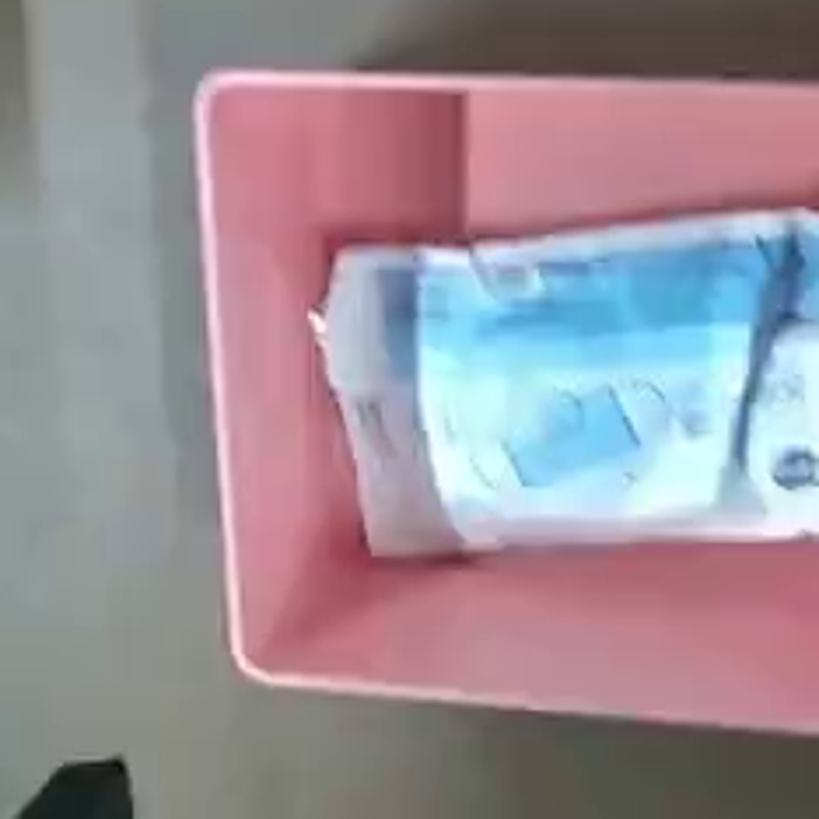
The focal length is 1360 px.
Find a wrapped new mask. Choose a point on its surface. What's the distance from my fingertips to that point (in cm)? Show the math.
Where the fingertips would meet: at (539, 771), depth ≈ 15.6 cm
Wrapped new mask: at (607, 390), depth ≈ 56.5 cm
Ahead = object depth − fingertip depth = 56.5 − 15.6 = 40.9 cm
Right of the fingertips ≈ 0.6 cm
Down from the fingertips ≈ -1.6 cm
Total distance = √(ahead² + right² + down²) = √(40.9² + 0.6² + (-1.6)²) = 40.9 cm
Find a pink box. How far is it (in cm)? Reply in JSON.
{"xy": [642, 663], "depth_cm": 54.5}
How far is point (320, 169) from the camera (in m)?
0.57
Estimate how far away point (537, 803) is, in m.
0.65
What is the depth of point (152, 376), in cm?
62.8
